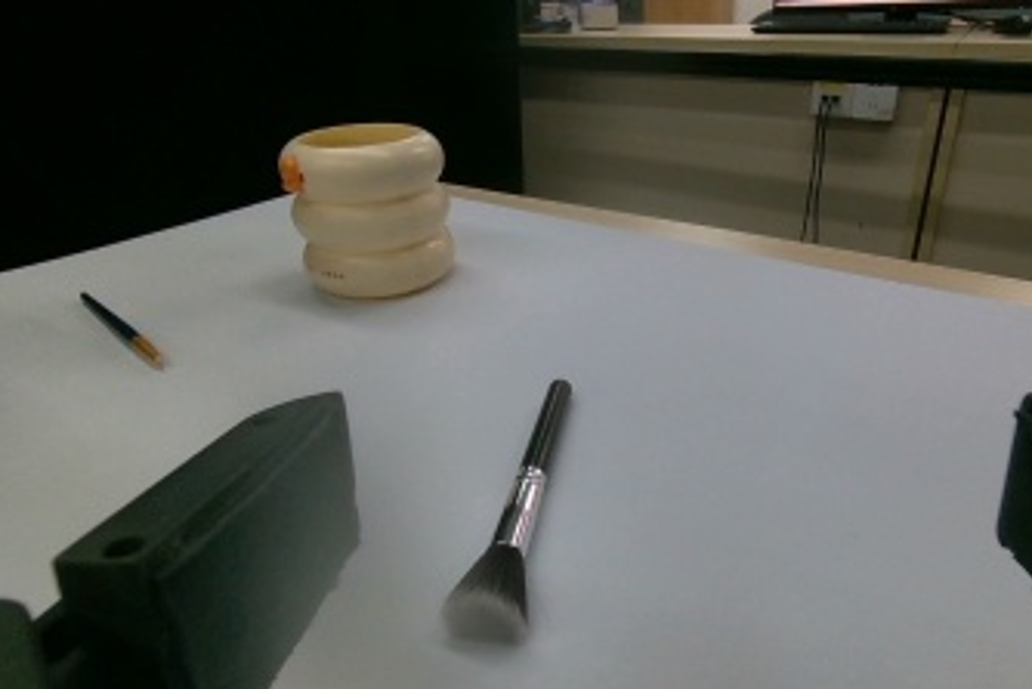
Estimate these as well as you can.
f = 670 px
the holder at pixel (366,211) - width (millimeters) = 96
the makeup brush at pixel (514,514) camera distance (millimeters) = 251
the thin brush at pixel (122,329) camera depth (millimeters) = 402
